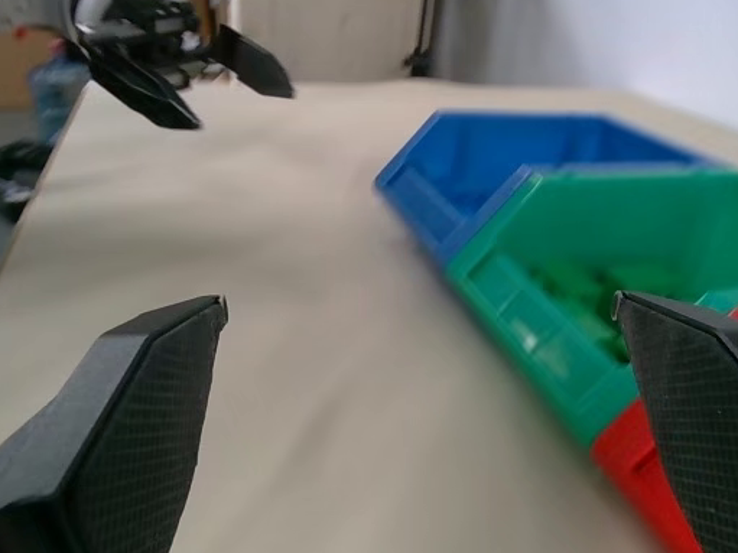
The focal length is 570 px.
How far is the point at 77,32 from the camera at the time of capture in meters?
0.33

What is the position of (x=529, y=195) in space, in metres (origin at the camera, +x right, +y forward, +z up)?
(0.076, 0.266, 0.038)

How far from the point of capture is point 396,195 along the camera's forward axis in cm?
35.5

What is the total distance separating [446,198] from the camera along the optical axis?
37.5 cm

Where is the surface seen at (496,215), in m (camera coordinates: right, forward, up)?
(0.062, 0.276, 0.030)

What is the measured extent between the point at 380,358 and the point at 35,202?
0.26 m

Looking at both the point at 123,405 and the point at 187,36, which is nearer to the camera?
the point at 123,405

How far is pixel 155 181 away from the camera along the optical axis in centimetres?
42.6

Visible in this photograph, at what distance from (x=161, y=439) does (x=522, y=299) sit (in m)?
0.19

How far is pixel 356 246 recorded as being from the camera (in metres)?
0.36

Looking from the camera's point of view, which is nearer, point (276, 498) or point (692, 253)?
point (276, 498)

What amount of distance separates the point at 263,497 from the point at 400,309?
130 millimetres

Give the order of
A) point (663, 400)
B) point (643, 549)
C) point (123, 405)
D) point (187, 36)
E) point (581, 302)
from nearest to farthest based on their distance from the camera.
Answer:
point (123, 405), point (663, 400), point (643, 549), point (581, 302), point (187, 36)

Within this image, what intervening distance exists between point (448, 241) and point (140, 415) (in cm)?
23.4

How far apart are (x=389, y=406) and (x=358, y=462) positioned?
0.03 meters

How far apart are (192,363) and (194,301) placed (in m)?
0.01

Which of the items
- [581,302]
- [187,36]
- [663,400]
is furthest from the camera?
[187,36]

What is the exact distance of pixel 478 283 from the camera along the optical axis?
0.27 metres

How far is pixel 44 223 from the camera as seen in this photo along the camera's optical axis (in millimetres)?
354

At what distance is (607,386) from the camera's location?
19.7cm

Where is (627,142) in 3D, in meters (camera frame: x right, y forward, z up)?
(0.180, 0.386, 0.094)

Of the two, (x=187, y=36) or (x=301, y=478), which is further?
(x=187, y=36)

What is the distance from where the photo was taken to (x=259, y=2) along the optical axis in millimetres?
1136
